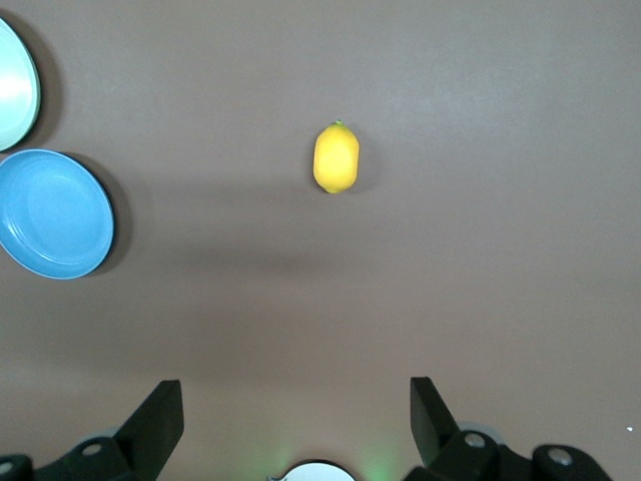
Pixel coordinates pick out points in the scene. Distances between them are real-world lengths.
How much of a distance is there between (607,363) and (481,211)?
0.308 metres

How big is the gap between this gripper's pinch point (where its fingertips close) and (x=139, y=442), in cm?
6.6

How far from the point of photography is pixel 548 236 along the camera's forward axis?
0.534 metres

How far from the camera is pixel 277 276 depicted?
59.4 centimetres

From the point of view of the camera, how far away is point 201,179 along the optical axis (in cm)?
56.5

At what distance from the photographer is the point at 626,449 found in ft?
2.009

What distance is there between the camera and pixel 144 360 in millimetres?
665

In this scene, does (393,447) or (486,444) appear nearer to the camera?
(486,444)

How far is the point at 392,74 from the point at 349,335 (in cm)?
38.2

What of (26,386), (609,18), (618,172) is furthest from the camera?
(26,386)

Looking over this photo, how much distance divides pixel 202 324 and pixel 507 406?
0.507m

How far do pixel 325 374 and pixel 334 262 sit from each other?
0.195m

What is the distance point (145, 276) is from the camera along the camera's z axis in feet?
2.032

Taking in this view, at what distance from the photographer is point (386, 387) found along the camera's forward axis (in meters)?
0.628

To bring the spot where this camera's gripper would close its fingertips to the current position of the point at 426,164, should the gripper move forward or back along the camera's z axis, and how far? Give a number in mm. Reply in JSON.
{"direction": "forward", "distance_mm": 362}

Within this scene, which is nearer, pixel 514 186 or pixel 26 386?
pixel 514 186

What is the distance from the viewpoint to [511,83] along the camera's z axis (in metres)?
0.487

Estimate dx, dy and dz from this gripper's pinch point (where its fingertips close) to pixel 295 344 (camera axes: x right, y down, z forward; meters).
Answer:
(-0.033, 0.104, 0.460)

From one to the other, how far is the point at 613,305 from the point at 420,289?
27.4 cm

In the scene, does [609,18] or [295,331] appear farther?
[295,331]

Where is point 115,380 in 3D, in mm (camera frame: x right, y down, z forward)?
(-369, 246, 683)

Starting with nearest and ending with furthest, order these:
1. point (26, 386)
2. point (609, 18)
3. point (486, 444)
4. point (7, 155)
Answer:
point (486, 444), point (609, 18), point (7, 155), point (26, 386)

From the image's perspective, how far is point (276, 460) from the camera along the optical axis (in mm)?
694

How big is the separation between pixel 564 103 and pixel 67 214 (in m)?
0.726

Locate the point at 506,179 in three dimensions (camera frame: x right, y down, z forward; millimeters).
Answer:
(247, -84, 519)

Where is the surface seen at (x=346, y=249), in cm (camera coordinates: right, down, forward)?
(3.4, 1.0, 57.1)

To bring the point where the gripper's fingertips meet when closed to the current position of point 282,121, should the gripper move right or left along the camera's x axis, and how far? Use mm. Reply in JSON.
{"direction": "left", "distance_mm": 44}
